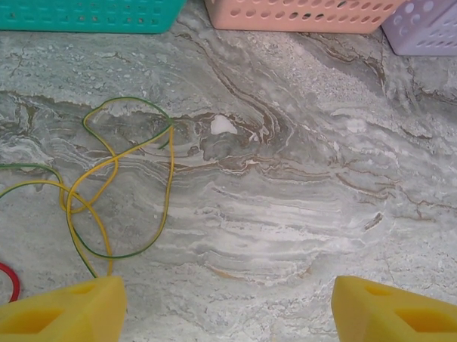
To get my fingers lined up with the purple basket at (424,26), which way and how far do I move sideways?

right by 0.197 m

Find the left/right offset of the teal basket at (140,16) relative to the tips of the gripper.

left by 0.065 m

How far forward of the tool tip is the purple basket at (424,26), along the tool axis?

0.265 m

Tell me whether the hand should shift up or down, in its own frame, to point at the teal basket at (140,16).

up

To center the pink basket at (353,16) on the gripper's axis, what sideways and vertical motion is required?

right by 0.124 m, then up by 0.094 m

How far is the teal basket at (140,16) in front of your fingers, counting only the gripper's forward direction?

0.181 m

